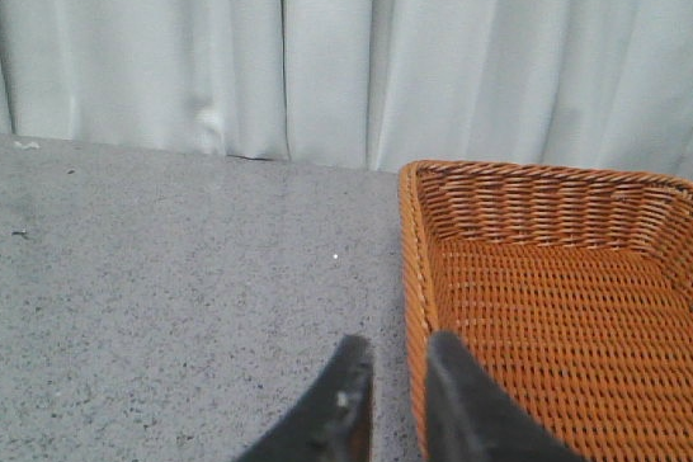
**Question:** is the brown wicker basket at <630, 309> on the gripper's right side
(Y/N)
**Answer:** Y.

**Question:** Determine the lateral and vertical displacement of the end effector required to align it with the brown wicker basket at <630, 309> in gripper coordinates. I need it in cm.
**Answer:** Right 16.2 cm, down 12.8 cm.

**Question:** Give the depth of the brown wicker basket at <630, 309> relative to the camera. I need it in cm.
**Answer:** 42.6 cm.

